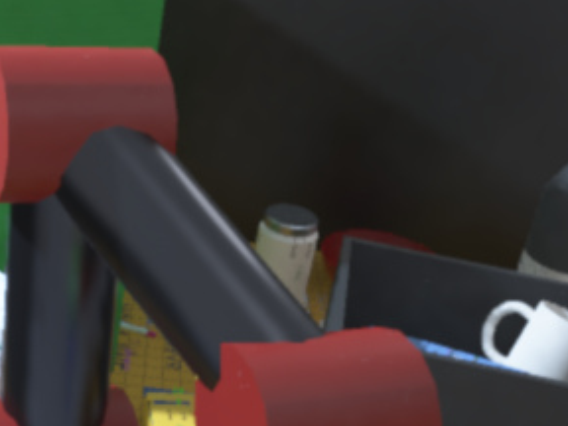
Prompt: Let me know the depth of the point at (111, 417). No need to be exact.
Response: 791mm from the camera.

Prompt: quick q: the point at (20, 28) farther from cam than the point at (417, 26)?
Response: No

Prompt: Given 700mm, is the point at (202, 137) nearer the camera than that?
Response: No

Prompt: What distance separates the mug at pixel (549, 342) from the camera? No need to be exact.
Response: About 1040mm.

